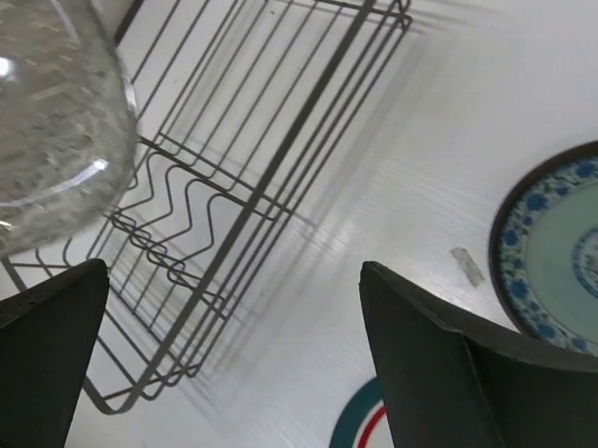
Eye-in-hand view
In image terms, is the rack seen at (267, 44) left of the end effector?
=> No.
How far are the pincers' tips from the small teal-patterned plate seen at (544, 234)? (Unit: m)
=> About 0.246 m.
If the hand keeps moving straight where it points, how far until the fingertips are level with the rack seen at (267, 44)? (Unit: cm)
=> About 36.2 cm.
